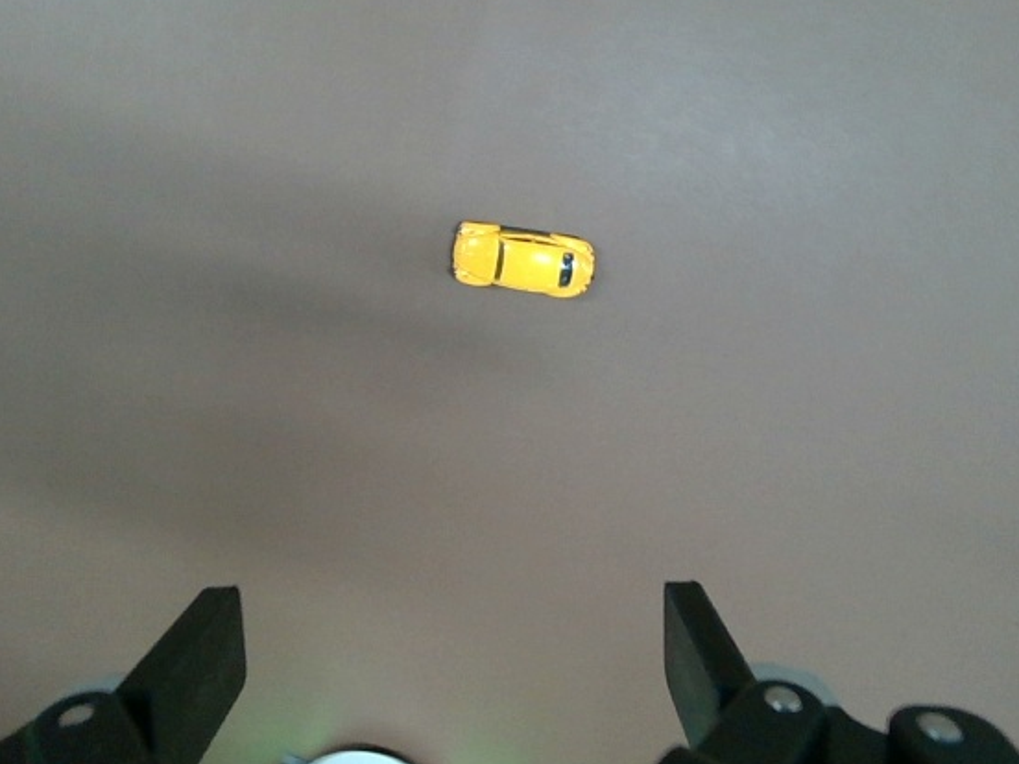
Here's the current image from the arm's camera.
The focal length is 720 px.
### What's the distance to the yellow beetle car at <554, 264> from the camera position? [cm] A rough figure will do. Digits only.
51

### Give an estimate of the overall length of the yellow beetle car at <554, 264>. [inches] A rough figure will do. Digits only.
4

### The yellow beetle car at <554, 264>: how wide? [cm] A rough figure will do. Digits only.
4

